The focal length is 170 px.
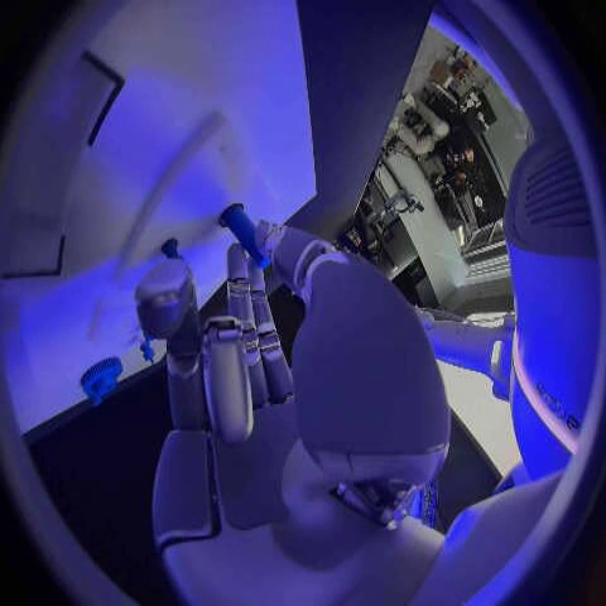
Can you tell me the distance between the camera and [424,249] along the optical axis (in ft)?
7.396

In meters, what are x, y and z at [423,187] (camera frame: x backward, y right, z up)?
(-1.913, 1.900, 1.390)

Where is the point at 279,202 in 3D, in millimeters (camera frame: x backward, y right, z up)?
(-167, -20, 85)

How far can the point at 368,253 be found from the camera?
1.725 feet

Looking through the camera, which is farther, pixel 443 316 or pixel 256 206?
pixel 443 316

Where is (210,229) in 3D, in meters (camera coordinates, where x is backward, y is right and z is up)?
(-0.117, -0.068, 0.046)

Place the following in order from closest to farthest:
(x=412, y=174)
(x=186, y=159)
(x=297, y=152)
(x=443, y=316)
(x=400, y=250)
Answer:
1. (x=186, y=159)
2. (x=297, y=152)
3. (x=443, y=316)
4. (x=400, y=250)
5. (x=412, y=174)

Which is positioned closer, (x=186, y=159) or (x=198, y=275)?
(x=186, y=159)

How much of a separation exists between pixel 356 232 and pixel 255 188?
0.521m

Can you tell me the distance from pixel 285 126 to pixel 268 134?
14mm

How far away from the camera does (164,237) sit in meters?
0.085

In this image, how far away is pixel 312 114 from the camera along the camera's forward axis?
9.3cm

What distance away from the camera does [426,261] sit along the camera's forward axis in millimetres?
2303

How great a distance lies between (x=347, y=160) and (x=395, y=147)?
2.806m

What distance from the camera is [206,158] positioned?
70mm

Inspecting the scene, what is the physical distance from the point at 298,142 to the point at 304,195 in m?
0.084

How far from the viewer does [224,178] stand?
90 mm

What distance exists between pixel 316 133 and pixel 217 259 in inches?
5.32

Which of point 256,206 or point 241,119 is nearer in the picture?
point 241,119

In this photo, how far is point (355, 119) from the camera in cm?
12.2

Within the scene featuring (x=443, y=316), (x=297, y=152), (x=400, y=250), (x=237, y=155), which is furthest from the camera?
(x=400, y=250)

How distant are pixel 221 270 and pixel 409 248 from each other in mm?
1510

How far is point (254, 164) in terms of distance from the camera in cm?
10.1
